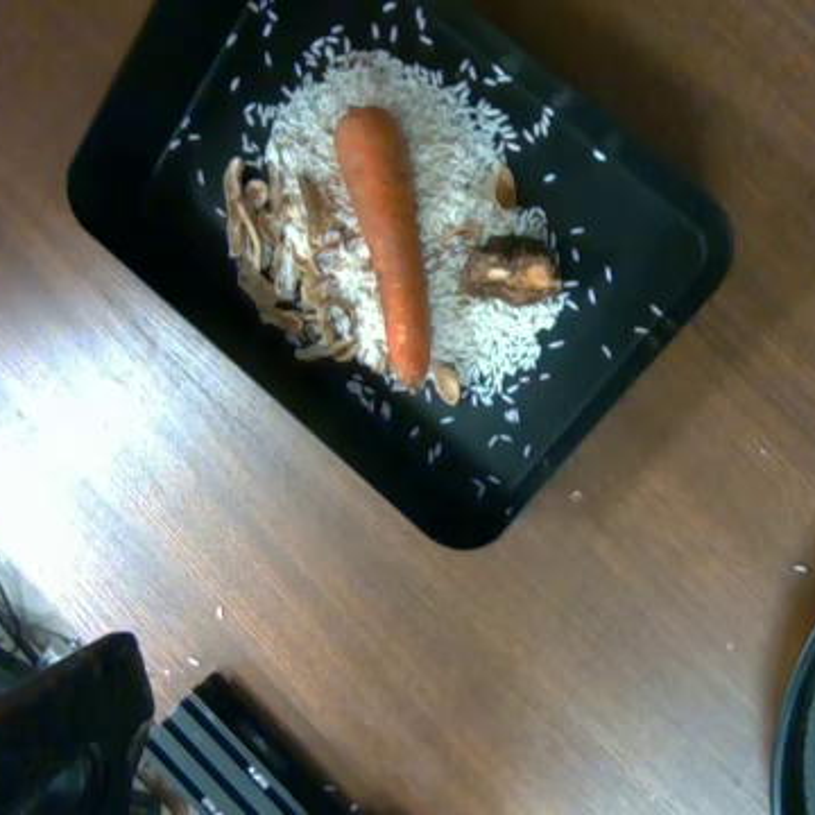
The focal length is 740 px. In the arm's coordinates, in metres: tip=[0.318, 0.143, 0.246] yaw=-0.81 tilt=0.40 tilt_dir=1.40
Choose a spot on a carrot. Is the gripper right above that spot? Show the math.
Carrot: at (370, 143)
Where the gripper would land: (645, 409)
Offset right in the picture ≈ -0.118 m
Offset up in the picture ≈ 0.117 m
Picture right, in the arm's axes = (cos(yaw), sin(yaw)) = (cos(-0.81), sin(-0.81)) = (0.689, -0.724)
Picture up, in the arm's axes = (-sin(yaw), cos(yaw)) = (0.724, 0.689)
Move = offset right × picture right + offset up × picture up = -0.118 × (0.689, -0.724) + 0.117 × (0.724, 0.689) = (0.003, 0.166) m
Target = tip + move = (0.318, 0.143) + (0.003, 0.166) = (0.321, 0.309) m
Distance to move = √(0.003² + 0.166²) = 0.166 m
Lined up (within 0.02 m)? 0.166 ≥ 0.02, so no
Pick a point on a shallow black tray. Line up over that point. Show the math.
Shallow black tray: at (170, 125)
Where the gripper would land: (645, 409)
Offset right in the picture ≈ -0.240 m
Offset up in the picture ≈ 0.137 m
Picture right, in the arm's axes = (cos(yaw), sin(yaw)) = (cos(-0.81), sin(-0.81)) = (0.689, -0.724)
Picture up, in the arm's axes = (-sin(yaw), cos(yaw)) = (0.724, 0.689)
Move = offset right × picture right + offset up × picture up = -0.240 × (0.689, -0.724) + 0.137 × (0.724, 0.689) = (-0.066, 0.268) m
Target = tip + move = (0.318, 0.143) + (-0.066, 0.268) = (0.252, 0.411) m
Distance to move = √((-0.066)² + 0.268²) = 0.276 m
Lined up before the move (within 0.02 m)? 0.276 ≥ 0.02, so no
